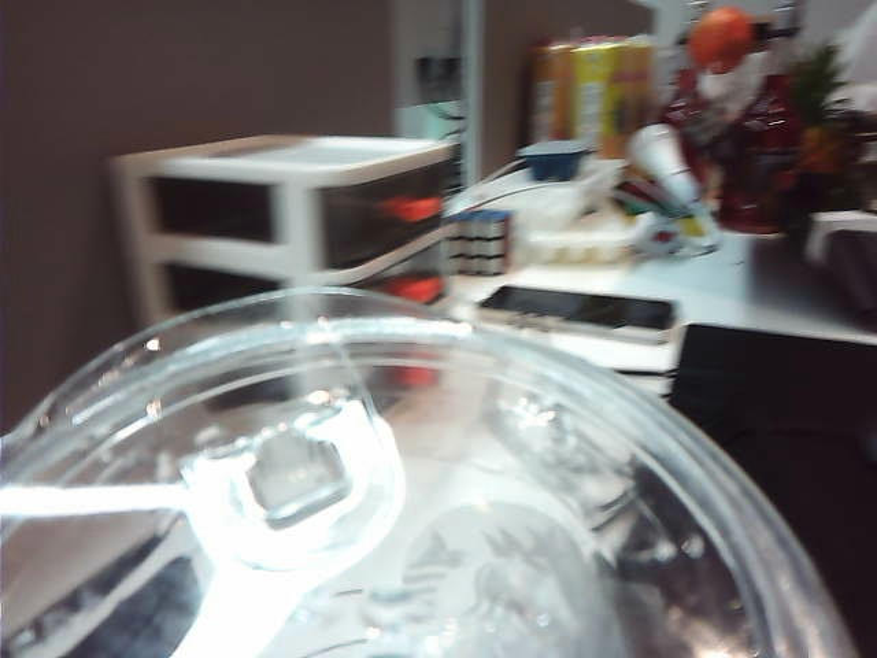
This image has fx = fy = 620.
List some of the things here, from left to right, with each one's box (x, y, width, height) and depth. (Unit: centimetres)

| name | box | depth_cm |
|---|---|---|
| white plastic drawer unit | [114, 136, 338, 188] | 35.0 |
| rubik's cube | [448, 210, 63, 66] | 64.8 |
| smartphone | [478, 285, 198, 58] | 50.3 |
| blue container | [517, 140, 76, 41] | 71.0 |
| red glass bottle | [659, 0, 49, 184] | 86.6 |
| black mat | [670, 325, 207, 332] | 37.1 |
| orange fruit | [688, 7, 67, 67] | 76.5 |
| red glass bottle | [719, 27, 84, 206] | 75.5 |
| pineapple | [792, 45, 55, 129] | 78.0 |

